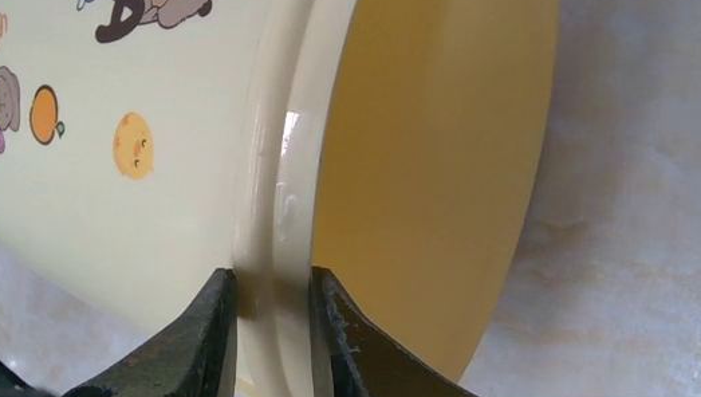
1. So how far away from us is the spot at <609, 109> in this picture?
approx. 0.318 m
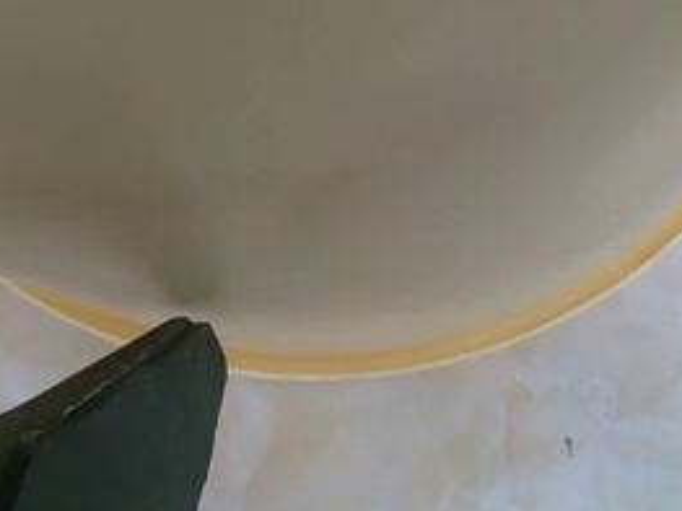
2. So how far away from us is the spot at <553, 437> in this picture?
approx. 0.258 m
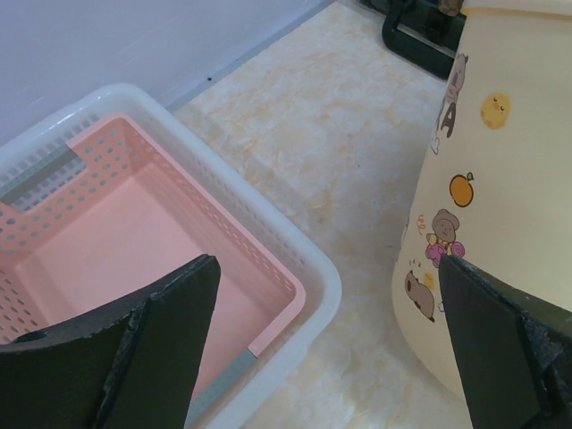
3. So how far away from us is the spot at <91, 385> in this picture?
approx. 0.074 m
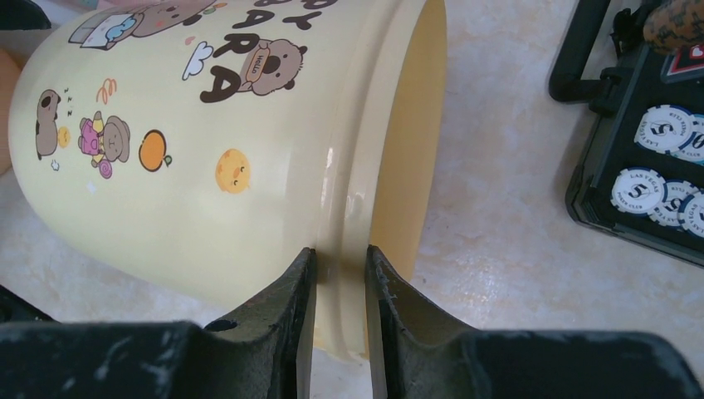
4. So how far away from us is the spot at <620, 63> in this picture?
approx. 0.310 m
